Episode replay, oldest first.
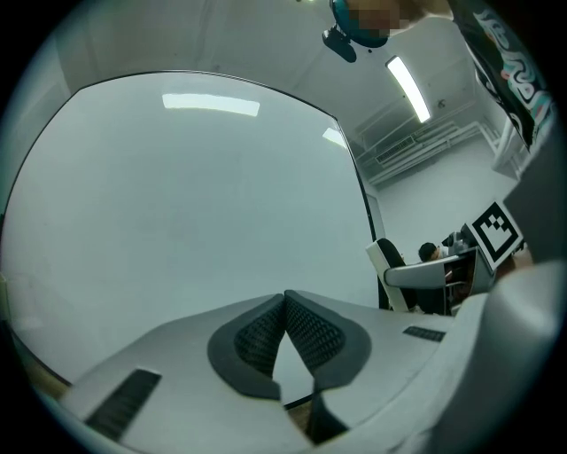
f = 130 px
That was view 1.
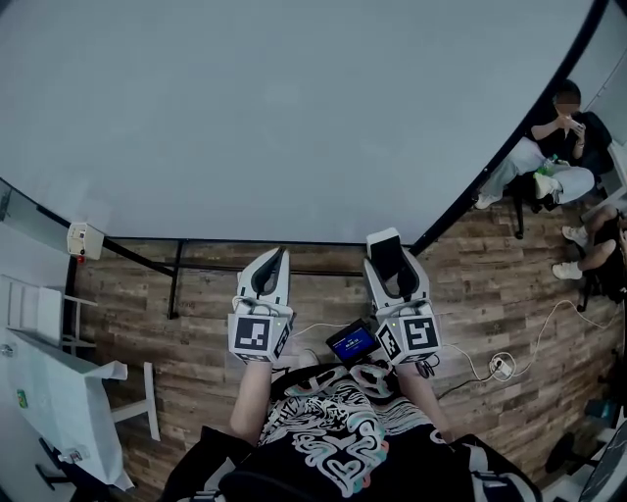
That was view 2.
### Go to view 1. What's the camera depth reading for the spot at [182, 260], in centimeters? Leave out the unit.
14.8

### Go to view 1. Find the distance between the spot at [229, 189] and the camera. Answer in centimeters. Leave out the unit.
20.1

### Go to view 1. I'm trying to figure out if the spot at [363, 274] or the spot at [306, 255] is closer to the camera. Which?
spot at [306, 255]

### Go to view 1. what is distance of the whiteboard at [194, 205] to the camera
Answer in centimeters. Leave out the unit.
17.1

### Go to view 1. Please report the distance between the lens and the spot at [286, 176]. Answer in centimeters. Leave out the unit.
25.8

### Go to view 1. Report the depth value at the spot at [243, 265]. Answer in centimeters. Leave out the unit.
18.1

